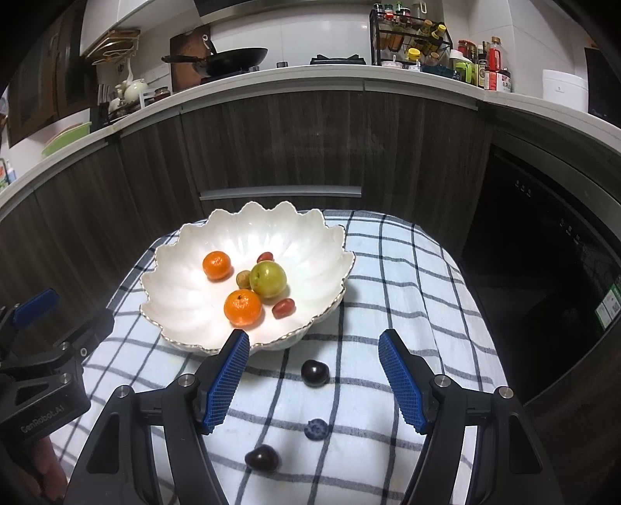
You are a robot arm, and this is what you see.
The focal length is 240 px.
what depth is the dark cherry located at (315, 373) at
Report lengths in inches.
8.6 inches
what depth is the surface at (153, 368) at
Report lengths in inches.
9.1 inches
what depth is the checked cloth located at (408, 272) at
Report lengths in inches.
13.3 inches
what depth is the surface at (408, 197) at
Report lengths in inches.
28.1 inches
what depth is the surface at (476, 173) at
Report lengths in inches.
23.8 inches
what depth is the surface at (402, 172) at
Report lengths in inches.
26.1 inches
